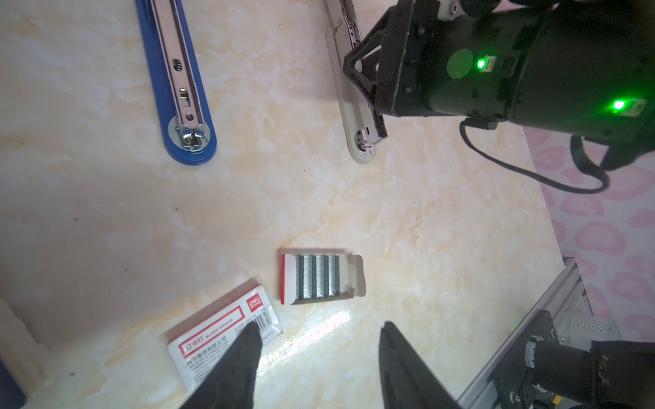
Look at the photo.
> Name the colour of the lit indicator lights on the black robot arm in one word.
Green
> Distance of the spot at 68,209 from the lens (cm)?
14.3 centimeters.
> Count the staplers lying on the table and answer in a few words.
Two staplers
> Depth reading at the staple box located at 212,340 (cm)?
15.9 centimeters.
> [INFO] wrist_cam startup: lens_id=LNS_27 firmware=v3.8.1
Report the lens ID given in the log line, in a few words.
LNS_27
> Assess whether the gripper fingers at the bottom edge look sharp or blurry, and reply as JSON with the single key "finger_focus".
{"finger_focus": "blurry"}
